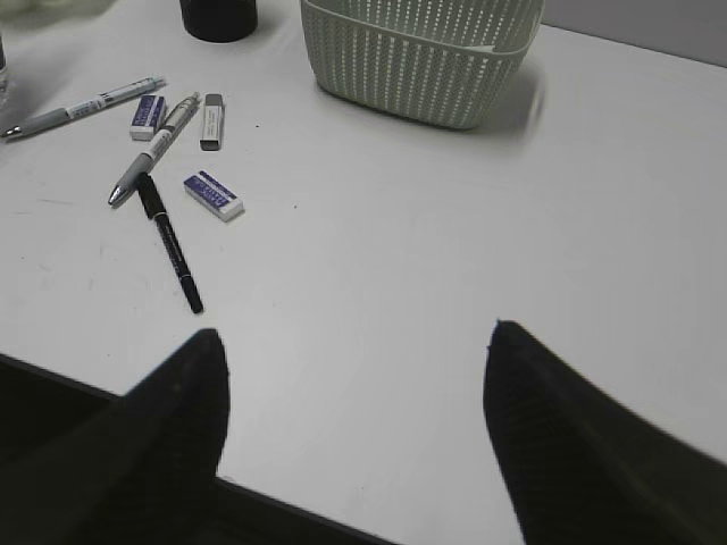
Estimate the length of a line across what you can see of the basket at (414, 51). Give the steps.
Physical size ≈ 18.5 cm
Edge pixels: (311, 65), (520, 65)
Size in the image = 520 - 311 = 209 px
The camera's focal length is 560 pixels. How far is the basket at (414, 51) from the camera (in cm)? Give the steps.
Depth = focal length · physical size / size in the image = 560 · 18.5 / 209 = 49.6 cm
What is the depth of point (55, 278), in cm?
38.5
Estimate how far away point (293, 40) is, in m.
0.58
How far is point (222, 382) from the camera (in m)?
0.11
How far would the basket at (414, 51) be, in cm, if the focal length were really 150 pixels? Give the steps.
Depth = focal length · physical size / size in the image = 150 · 18.5 / 209 = 13.3 cm
